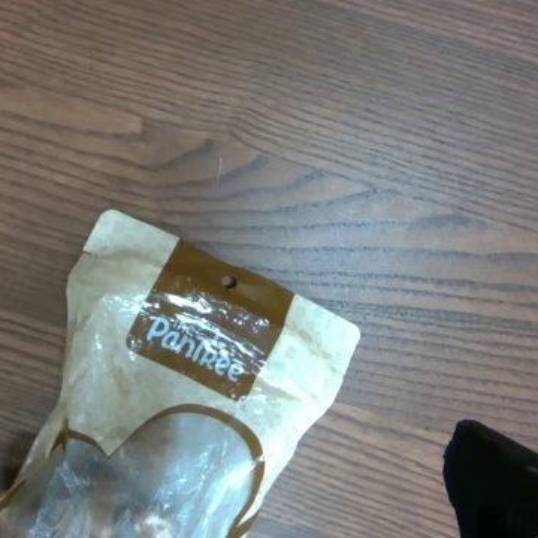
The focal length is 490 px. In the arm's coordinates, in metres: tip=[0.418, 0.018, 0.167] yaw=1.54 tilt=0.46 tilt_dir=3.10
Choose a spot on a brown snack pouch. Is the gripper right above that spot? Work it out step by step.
Brown snack pouch: pixel (208, 359)
Where the gripper would land: (209, 338)
Error right in the image: about -0.001 m
Error up in the image: about -0.011 m
Image right, in the arm's axes = (cos(yaw), sin(yaw)) = (cos(1.54), sin(1.54)) = (0.031, 1.000)
Image up, in the arm's axes = (-sin(yaw), cos(yaw)) = (-1.000, 0.031)
Move = error right * image right + error up * image up = -0.001 * (0.031, 1.000) + (-0.011) * (-1.000, 0.031) = (0.011, -0.001) m
Target = tip + move = (0.418, 0.018) + (0.011, -0.001) = (0.429, 0.017) m
Distance to move = sqrt(0.011^2 + (-0.001)^2) = 0.011 m
Lined up (within 0.02 m)? 0.011 < 0.02, so yes
